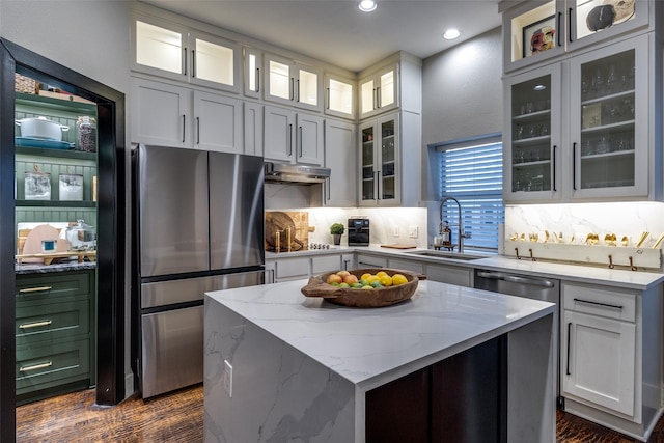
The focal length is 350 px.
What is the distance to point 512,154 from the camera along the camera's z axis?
287cm

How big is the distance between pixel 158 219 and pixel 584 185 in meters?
3.05

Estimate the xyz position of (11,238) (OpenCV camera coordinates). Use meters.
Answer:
(-1.55, 0.08, 1.67)

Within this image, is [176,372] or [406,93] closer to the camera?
[176,372]

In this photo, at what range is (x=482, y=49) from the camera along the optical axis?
10.8ft

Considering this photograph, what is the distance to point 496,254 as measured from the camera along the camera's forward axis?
3.35 metres

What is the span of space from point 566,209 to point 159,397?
3.46 meters

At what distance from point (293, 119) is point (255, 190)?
112cm

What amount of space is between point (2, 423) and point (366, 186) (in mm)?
3508

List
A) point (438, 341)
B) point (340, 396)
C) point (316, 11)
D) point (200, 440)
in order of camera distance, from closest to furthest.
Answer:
point (340, 396) < point (438, 341) < point (200, 440) < point (316, 11)

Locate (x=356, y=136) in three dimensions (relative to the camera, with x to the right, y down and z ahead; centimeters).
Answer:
(30, -105, 428)

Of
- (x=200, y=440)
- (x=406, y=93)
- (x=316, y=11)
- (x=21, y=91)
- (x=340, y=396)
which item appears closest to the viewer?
(x=340, y=396)

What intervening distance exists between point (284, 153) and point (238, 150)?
0.52 meters

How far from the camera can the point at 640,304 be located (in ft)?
6.43

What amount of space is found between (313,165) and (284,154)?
15.0 inches

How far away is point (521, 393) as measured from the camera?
1523 millimetres

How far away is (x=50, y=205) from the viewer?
2.53 meters

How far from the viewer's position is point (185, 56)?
3.01 meters

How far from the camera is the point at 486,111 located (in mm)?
3301

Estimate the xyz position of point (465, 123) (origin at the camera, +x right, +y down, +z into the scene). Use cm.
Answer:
(134, -98, 347)

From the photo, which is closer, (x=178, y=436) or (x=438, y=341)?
(x=438, y=341)

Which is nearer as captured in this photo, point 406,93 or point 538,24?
point 538,24

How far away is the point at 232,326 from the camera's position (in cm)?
140
